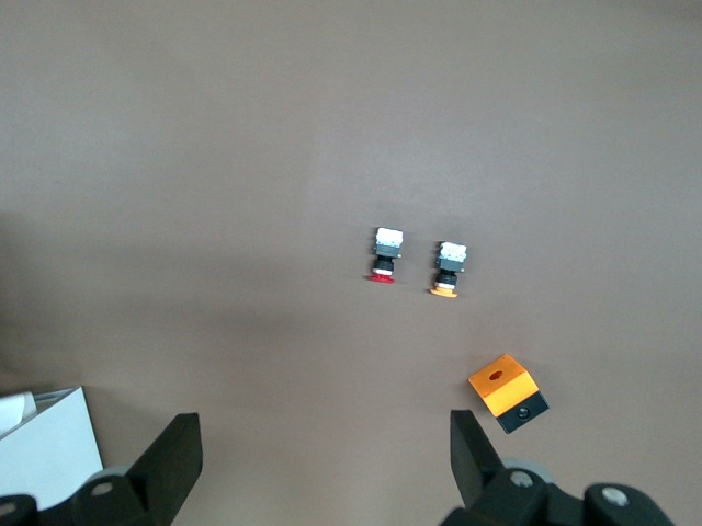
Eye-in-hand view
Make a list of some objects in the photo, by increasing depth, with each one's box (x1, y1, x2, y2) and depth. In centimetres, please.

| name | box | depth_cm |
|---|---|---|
| white box | [0, 387, 103, 510] | 54.3 |
| orange and black block | [468, 354, 548, 433] | 57.5 |

